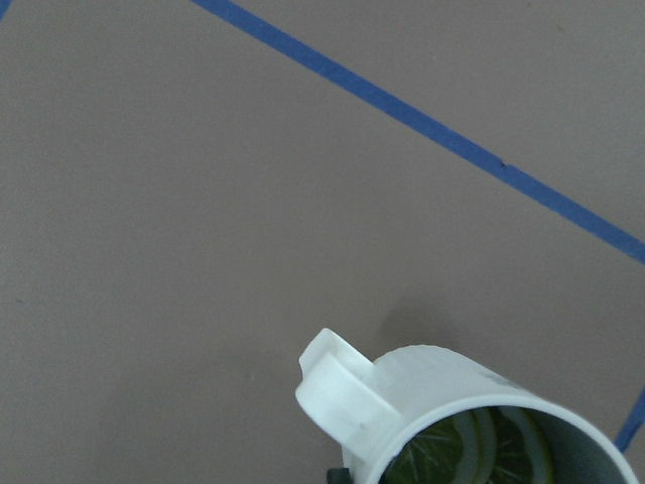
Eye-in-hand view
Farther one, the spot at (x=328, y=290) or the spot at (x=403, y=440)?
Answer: the spot at (x=328, y=290)
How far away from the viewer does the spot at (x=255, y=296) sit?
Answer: 247 millimetres
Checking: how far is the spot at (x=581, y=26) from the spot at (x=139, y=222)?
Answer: 256 millimetres
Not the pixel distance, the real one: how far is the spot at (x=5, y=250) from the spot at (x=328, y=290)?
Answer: 169 millimetres
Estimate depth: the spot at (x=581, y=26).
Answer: 249 millimetres
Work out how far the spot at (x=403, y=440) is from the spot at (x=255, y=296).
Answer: 121 millimetres
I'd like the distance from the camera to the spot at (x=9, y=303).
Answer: 242 millimetres
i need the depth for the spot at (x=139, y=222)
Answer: 244 millimetres
